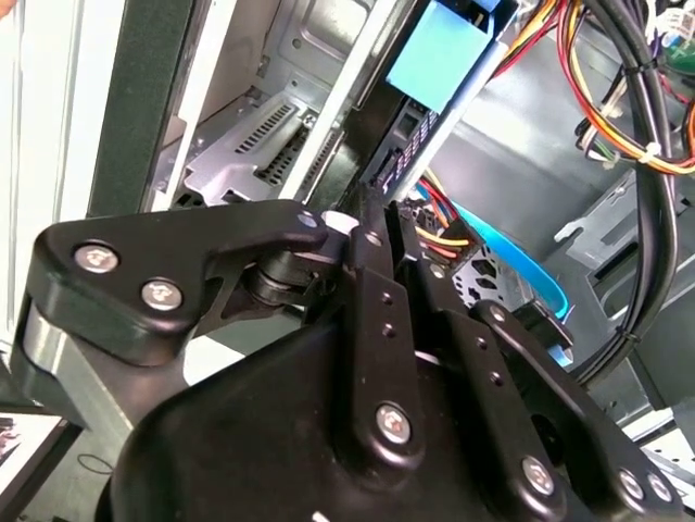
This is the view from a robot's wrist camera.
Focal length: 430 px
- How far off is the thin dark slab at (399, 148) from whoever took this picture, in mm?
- Approx. 152 mm
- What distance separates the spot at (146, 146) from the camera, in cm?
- Approx. 14.3 cm
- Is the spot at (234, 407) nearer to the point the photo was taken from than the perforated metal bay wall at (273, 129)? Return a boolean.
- True
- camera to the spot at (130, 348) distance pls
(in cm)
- Approx. 6.9 cm
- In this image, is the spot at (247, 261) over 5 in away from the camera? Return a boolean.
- False
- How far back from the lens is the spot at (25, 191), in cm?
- Approx. 38.1 cm
